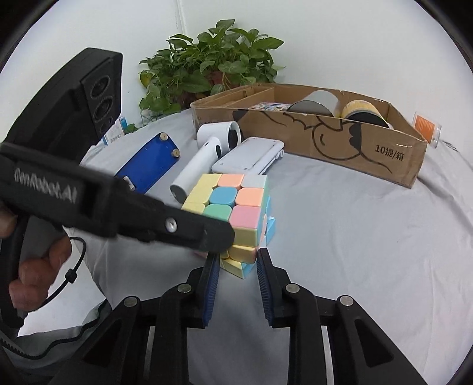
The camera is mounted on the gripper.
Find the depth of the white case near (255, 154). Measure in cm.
about 24.2cm
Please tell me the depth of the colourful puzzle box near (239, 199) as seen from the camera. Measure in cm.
about 12.9cm
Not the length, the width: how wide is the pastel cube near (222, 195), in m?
about 0.019m
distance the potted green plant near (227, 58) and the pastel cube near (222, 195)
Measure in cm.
about 60.9cm
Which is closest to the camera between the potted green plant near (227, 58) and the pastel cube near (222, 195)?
the pastel cube
